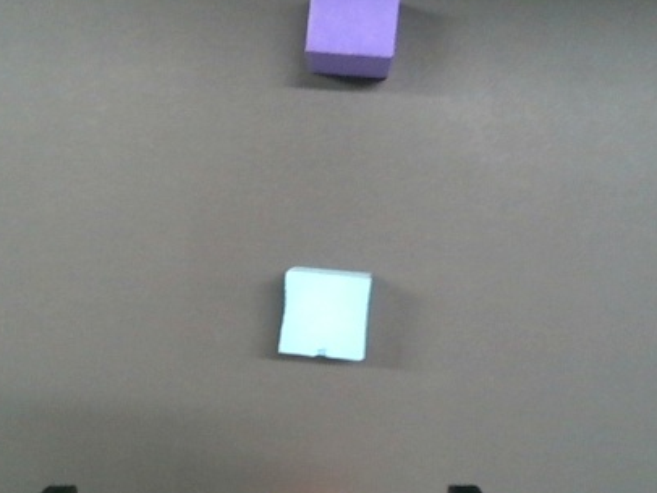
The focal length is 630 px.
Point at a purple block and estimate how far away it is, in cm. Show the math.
Position in the image: (355, 0)
Endpoints: (310, 16), (395, 24)
Apparent size = √((395 - 310)² + (24 - 16)²) = 85 px
Real size ≈ 6.0 cm
Distance = focal length × real size / apparent size = 630 × 6.0 / 85 = 44.5 cm
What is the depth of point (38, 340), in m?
0.532
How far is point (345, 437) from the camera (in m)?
0.517
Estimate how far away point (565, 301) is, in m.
0.495
